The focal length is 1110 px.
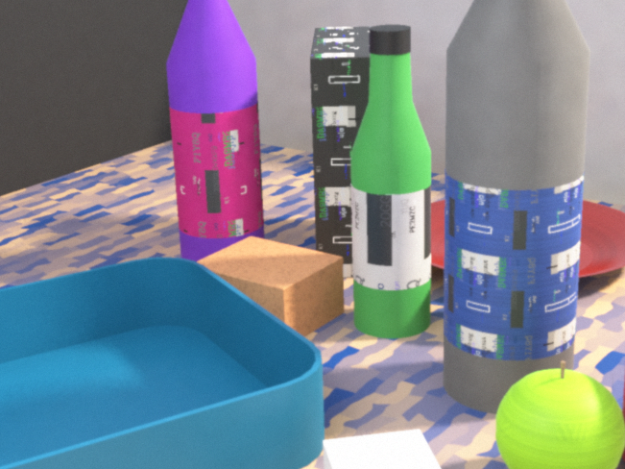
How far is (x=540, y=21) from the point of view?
65.6cm

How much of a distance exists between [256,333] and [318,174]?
0.679ft

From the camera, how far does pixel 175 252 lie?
3.405ft

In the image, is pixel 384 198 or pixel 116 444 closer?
pixel 116 444

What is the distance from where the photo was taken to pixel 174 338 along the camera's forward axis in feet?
2.791

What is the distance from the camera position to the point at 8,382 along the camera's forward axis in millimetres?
790

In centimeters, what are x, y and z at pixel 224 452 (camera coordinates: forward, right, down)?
(64.2, -5.1, 12.6)

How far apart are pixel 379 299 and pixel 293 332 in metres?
0.133

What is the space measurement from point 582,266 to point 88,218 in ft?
1.635

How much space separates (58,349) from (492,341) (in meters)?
0.334

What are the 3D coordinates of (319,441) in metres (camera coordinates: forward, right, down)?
(0.686, 0.004, 0.128)

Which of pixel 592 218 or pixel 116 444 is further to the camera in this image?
pixel 592 218

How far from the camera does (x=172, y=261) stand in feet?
2.804

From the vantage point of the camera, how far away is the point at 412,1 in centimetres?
125.3

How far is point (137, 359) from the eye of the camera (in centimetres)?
81.8

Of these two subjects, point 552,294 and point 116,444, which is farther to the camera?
point 552,294

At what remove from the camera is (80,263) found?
101.7 centimetres

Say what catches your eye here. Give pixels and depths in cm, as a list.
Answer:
- box [284, 280]: 83.4 cm
- bottle [391, 198]: 80.8 cm
